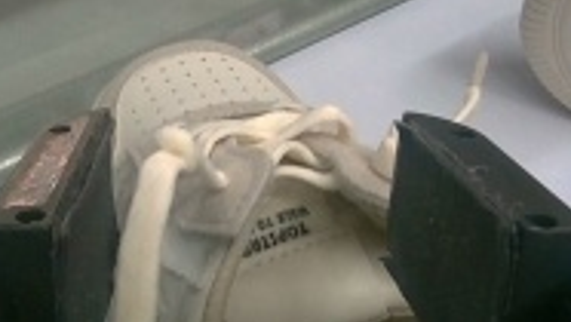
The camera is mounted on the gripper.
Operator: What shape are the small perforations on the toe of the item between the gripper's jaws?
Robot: They are small and round.
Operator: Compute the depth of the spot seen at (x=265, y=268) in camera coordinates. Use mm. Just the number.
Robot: 143
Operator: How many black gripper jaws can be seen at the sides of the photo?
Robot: Two
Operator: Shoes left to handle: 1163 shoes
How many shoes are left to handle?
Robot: There are 1163 shoes left to handle.
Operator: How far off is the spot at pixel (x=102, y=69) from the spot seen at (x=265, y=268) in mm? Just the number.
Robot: 125
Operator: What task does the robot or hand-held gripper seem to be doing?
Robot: Handling a shoe
